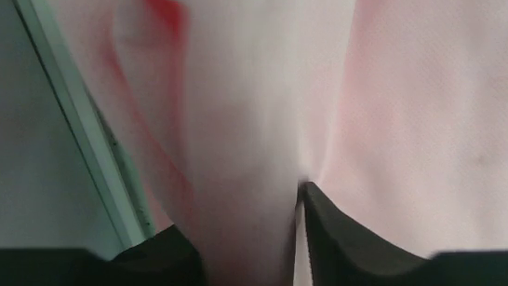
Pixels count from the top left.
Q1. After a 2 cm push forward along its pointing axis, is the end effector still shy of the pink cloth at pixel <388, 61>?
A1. Yes.

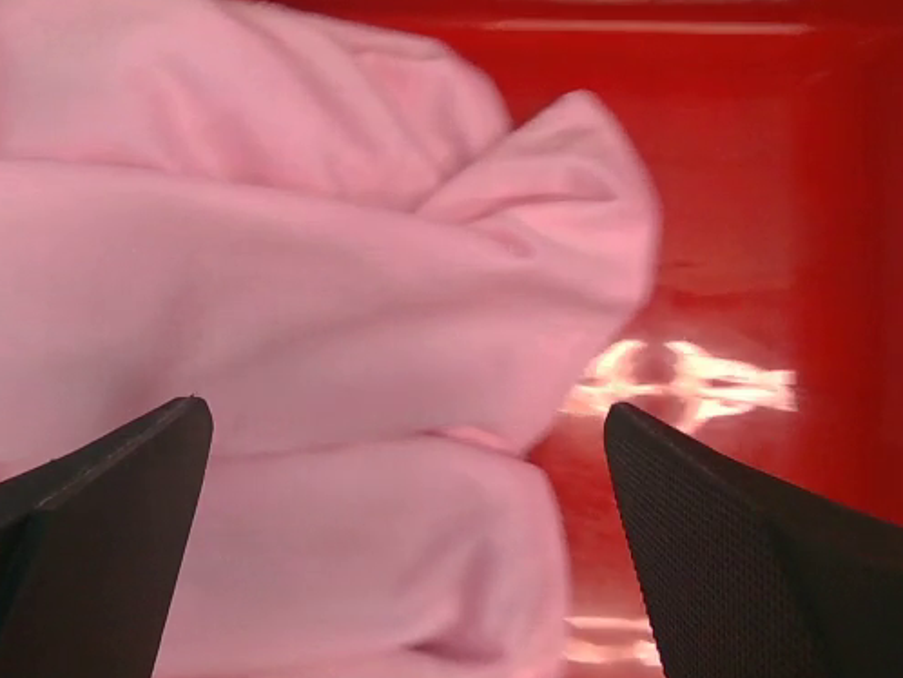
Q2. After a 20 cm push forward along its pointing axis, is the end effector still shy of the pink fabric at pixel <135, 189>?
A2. No.

